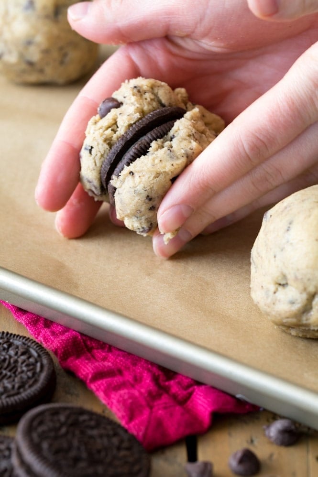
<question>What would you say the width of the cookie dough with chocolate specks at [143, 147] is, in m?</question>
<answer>0.050 metres.</answer>
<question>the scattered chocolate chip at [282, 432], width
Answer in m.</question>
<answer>0.012 metres.</answer>
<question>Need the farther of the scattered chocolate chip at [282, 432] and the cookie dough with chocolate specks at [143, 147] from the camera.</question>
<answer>The cookie dough with chocolate specks.</answer>
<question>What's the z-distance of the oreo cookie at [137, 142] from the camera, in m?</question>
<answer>0.346 metres.</answer>
